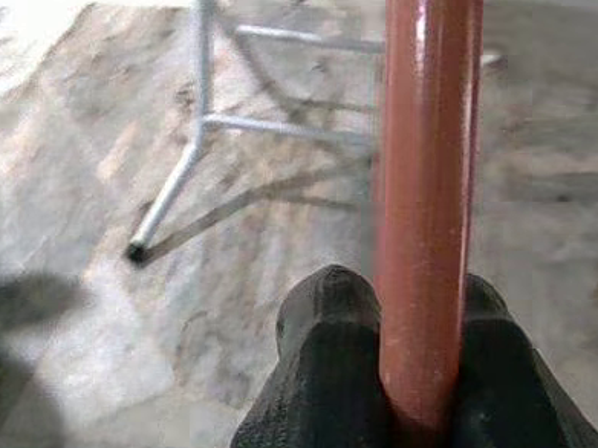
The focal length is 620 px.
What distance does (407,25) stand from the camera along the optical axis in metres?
0.063

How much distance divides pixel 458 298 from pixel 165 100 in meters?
1.206

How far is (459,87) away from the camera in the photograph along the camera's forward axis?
62mm

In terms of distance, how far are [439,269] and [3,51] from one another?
1446 mm

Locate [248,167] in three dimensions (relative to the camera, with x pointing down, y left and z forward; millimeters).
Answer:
(-97, 87, 1101)

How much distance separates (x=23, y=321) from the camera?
0.942m

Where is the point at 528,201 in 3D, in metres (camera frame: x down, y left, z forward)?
(-0.038, -0.381, 1.019)

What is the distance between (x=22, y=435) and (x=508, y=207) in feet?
2.641

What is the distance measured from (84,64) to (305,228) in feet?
1.984

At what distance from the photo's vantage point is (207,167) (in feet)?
3.629

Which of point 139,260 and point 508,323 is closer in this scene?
point 508,323

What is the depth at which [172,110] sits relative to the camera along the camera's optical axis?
1.195m

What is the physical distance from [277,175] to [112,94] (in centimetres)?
38.7

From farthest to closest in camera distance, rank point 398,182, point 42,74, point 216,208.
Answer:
point 42,74 → point 216,208 → point 398,182

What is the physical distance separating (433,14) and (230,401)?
840 mm

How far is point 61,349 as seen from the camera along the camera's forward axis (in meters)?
0.912

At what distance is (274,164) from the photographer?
1.101 m

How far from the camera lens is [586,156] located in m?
1.071

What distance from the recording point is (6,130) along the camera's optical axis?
1.185 metres

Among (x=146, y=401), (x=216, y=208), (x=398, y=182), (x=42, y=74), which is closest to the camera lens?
(x=398, y=182)

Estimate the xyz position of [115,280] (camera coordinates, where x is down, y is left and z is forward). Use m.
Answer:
(0.089, 0.283, 0.974)

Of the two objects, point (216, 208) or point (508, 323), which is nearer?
point (508, 323)

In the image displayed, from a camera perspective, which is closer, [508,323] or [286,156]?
[508,323]
